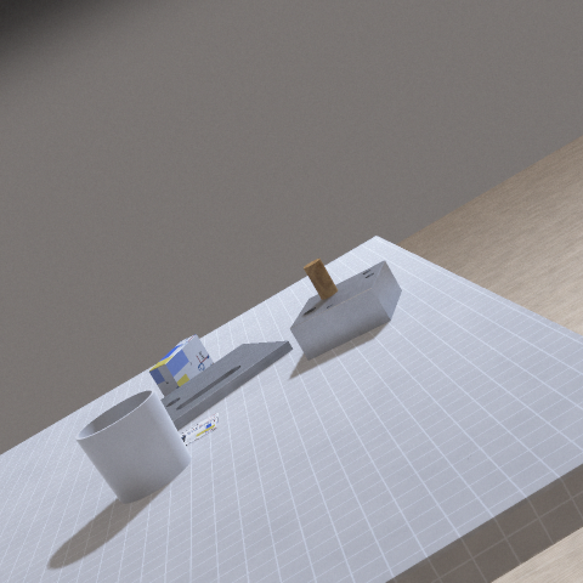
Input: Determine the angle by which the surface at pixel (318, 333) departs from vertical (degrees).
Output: Roughly 0°
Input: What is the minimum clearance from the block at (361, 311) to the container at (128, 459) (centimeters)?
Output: Roughly 15.6 centimetres
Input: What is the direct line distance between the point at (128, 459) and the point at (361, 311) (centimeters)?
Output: Roughly 26.6 centimetres
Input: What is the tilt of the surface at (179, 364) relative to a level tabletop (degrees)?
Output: Roughly 90°
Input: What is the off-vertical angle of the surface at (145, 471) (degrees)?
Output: Roughly 3°
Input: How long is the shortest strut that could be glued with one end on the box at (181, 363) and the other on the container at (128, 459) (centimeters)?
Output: Roughly 23.6 centimetres
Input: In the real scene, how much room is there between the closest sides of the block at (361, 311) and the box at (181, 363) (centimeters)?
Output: Roughly 19.4 centimetres
